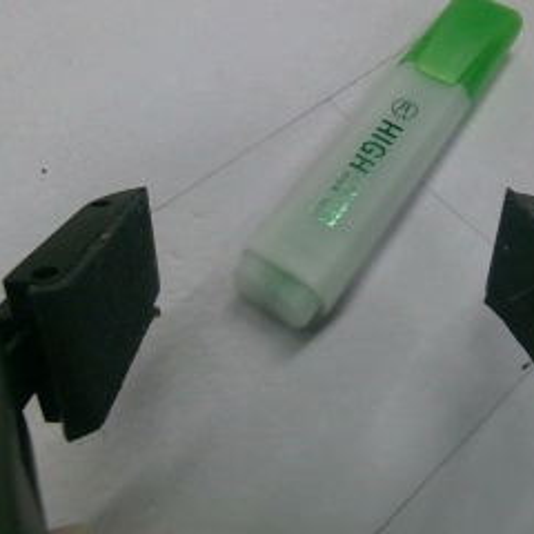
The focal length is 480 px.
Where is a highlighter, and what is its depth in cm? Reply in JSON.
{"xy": [366, 167], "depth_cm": 11.9}
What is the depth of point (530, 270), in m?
0.092
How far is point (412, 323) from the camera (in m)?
0.118
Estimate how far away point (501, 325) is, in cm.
11.8
